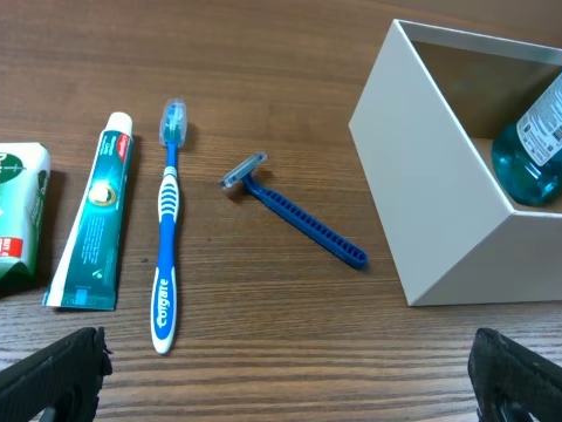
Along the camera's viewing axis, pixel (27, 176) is 22.0 cm out.
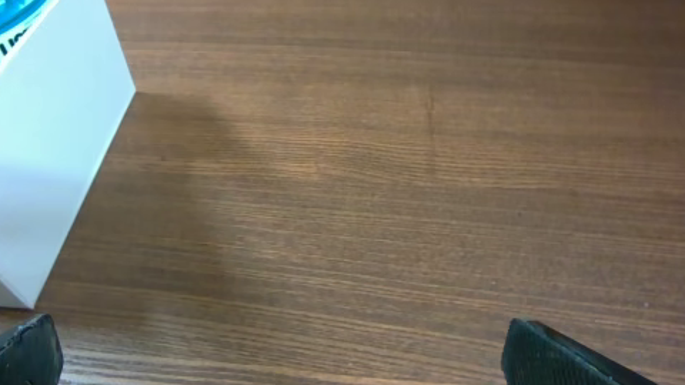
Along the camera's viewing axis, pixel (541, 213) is 28.9 cm out.
